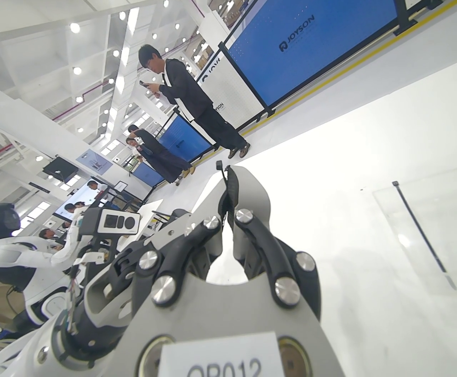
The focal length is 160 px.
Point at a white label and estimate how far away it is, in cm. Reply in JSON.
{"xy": [252, 355], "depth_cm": 4.5}
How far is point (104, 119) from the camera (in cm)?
496.3
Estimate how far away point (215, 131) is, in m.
2.032
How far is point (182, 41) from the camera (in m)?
4.500
